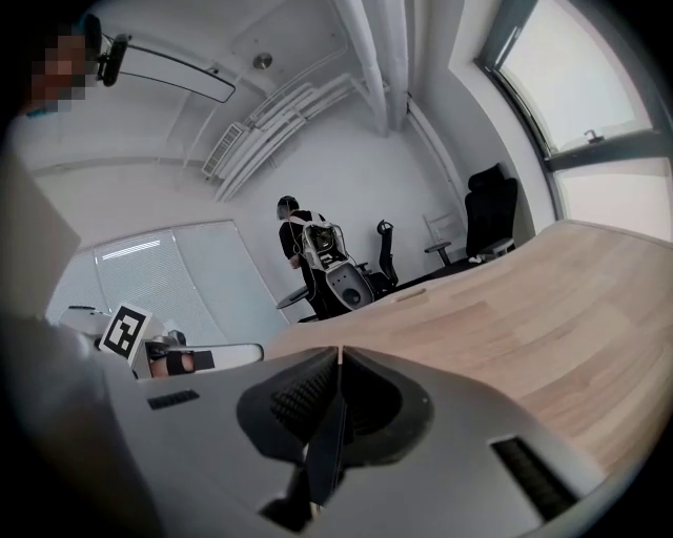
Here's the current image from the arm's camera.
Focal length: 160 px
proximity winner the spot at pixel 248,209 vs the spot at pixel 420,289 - The spot at pixel 420,289
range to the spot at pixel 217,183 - 2.30 metres
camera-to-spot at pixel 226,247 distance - 2.26 metres
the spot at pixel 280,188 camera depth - 2.35 metres
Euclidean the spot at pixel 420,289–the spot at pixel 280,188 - 2.62 metres
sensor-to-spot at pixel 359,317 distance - 0.57 metres
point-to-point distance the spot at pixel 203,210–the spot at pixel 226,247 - 0.73 metres
